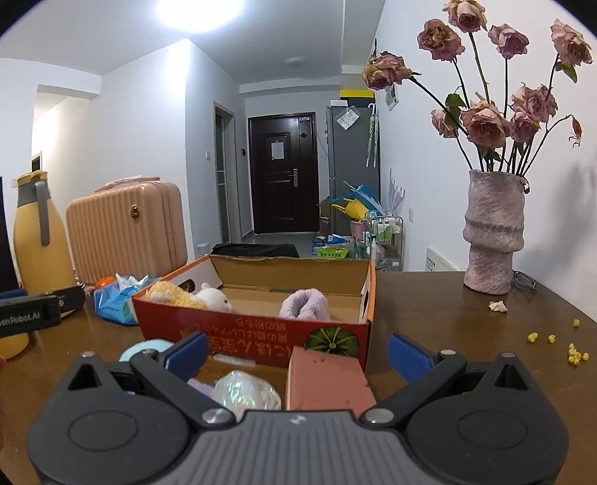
Query: Depth to the spot at pixel (147, 154), please.
Options: 8.0 ft | 5.4 ft
Result: 8.0 ft
Query: Depth to the spot at pixel (464, 260), please.
Options: 2.1 ft | 3.2 ft
Result: 3.2 ft
Query: Depth to the spot at pixel (136, 84), please.
Options: 31.3 ft | 15.0 ft | 65.3 ft | 7.2 ft
Result: 7.2 ft
Query: Depth to the spot at pixel (247, 37), please.
Options: 7.5 ft | 3.2 ft | 4.9 ft | 2.1 ft
Result: 7.5 ft
